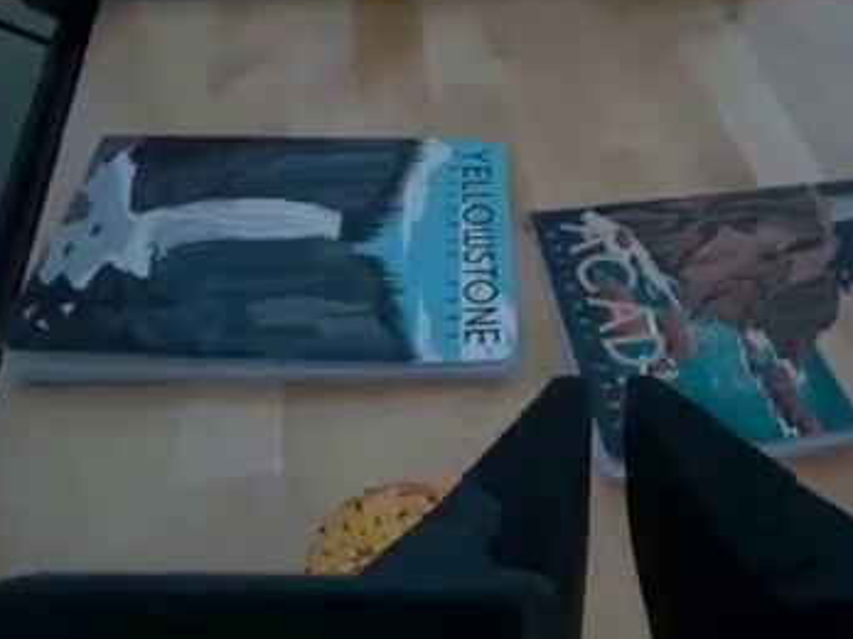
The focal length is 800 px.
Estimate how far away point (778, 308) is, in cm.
39.2
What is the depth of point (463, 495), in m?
0.071
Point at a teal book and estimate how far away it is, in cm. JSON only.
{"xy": [271, 259], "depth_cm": 37.8}
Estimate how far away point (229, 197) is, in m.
0.402
